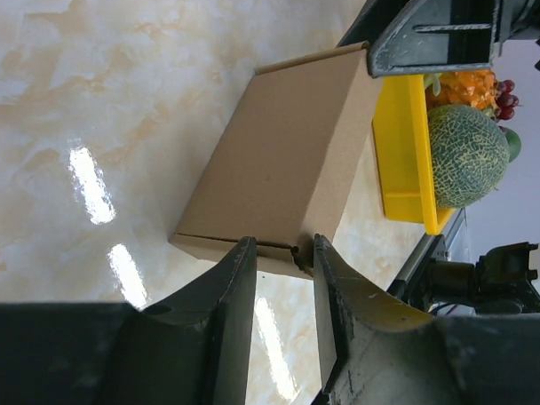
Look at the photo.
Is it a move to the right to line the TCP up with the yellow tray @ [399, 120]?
Yes.
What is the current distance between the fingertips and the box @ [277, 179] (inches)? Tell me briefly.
It's 1.3 inches.
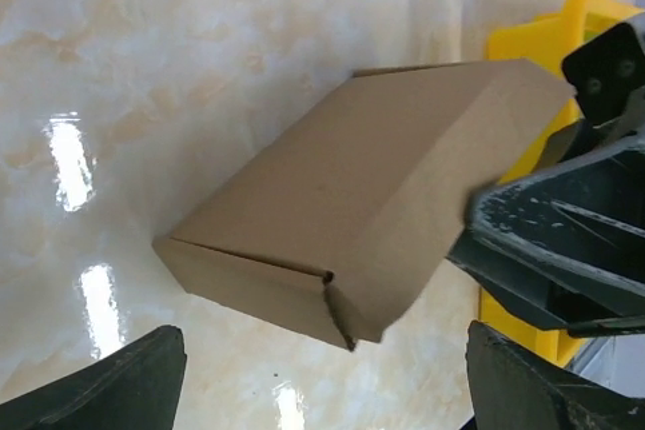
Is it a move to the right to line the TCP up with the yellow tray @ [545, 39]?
Yes.
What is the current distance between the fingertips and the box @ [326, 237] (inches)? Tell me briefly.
It's 1.1 inches.
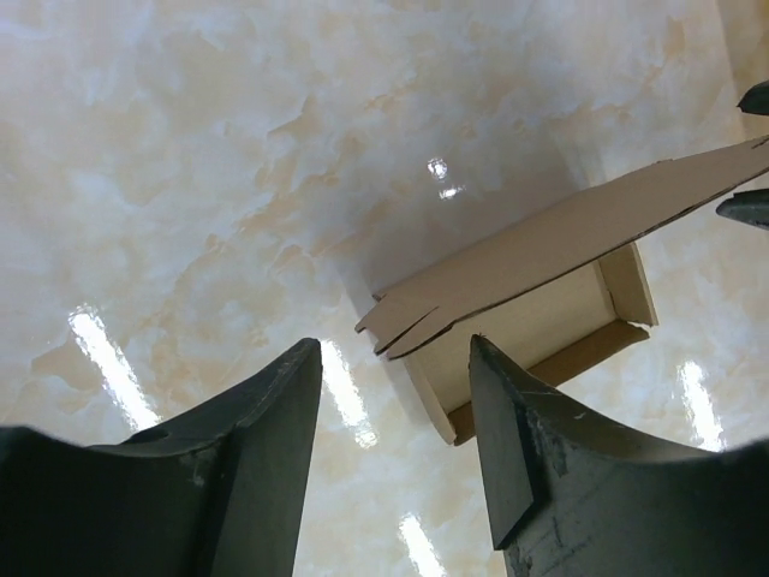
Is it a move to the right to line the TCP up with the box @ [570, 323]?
Yes.
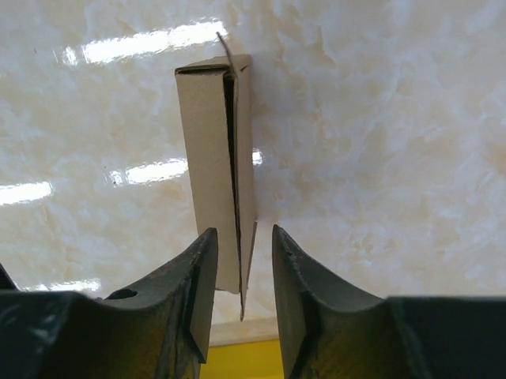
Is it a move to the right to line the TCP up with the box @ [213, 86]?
No.
